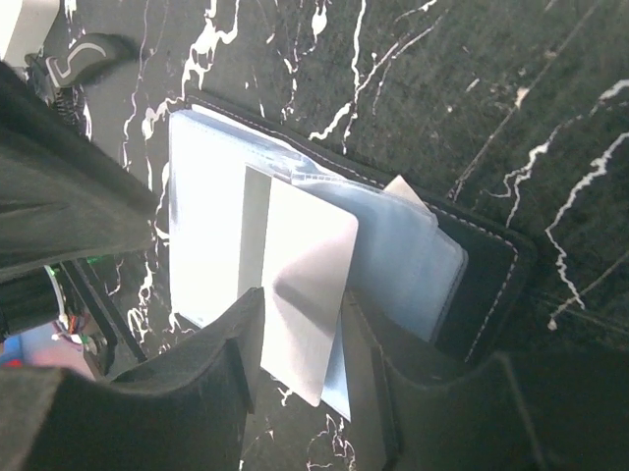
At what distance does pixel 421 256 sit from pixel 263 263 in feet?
0.200

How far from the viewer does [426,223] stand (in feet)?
0.395

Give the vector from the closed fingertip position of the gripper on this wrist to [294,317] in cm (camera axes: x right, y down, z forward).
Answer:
(-0.3, 0.9, 0.6)

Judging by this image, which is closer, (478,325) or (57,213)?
(478,325)

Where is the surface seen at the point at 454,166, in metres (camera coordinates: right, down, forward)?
(0.039, -0.019, 0.119)

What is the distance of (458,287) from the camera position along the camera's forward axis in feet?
0.420

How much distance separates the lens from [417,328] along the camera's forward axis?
12.6 cm

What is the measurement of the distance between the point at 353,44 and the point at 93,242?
0.122m

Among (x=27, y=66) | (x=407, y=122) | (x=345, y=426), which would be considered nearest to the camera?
(x=407, y=122)

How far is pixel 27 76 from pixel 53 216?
241 millimetres

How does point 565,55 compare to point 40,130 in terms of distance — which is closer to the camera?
point 565,55

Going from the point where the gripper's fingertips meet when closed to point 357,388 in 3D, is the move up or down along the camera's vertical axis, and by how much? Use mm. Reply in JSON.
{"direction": "down", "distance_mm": 20}

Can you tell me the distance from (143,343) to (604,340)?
308 millimetres

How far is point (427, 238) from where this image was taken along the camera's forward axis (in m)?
0.121

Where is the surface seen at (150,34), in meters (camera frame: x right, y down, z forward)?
(-0.080, -0.098, 0.207)

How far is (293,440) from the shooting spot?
214mm

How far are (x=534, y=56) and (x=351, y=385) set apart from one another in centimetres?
9.9

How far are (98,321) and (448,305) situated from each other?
0.351 m

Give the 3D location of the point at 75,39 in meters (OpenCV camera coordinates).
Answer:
(-0.152, -0.125, 0.267)

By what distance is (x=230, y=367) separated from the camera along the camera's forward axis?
8.8 centimetres

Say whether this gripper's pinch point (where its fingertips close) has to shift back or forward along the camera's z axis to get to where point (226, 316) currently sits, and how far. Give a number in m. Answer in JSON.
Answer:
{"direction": "back", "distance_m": 0.039}

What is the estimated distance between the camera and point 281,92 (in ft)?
0.513

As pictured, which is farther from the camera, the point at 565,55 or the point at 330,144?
the point at 330,144

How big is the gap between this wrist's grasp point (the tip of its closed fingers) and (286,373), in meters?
0.040

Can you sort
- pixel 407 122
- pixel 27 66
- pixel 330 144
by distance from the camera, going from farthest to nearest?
pixel 27 66 → pixel 330 144 → pixel 407 122

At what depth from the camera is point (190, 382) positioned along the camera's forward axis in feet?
0.209

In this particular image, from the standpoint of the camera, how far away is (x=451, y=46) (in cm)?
11.1
